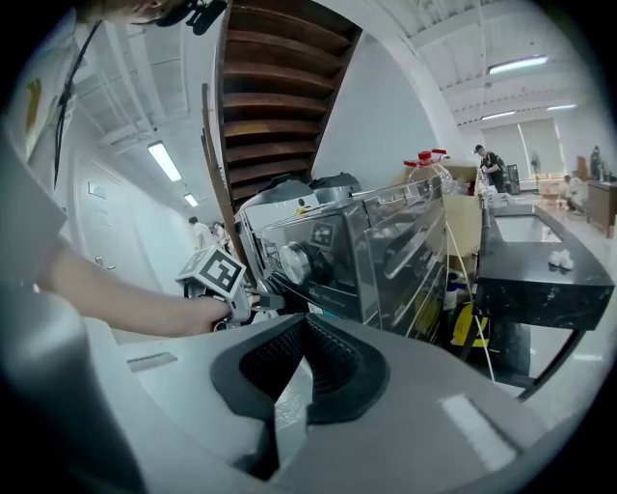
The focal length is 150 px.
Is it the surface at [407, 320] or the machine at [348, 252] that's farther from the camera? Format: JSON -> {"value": "surface at [407, 320]"}
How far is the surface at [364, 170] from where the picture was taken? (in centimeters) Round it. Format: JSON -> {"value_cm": 136}
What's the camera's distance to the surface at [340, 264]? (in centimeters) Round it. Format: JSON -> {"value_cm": 15}
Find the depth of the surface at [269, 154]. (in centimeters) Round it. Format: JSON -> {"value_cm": 145}
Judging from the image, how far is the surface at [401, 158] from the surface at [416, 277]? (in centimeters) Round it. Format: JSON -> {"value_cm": 133}
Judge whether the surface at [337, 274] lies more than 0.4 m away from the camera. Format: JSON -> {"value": false}
